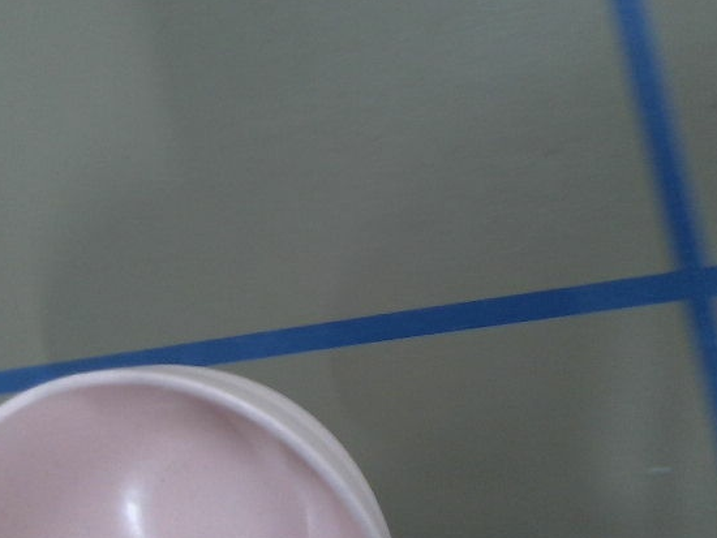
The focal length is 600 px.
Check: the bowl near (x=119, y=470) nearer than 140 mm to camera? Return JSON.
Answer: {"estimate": false}
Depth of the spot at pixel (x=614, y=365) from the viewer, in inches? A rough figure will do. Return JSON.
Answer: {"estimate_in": 8}
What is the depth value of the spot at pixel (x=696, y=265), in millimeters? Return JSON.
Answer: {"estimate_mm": 200}
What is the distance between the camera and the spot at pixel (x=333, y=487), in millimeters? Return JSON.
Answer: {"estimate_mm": 165}
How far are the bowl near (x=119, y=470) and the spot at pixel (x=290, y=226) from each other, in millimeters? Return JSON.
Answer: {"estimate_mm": 100}
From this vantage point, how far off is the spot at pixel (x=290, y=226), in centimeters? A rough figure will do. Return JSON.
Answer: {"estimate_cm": 22}
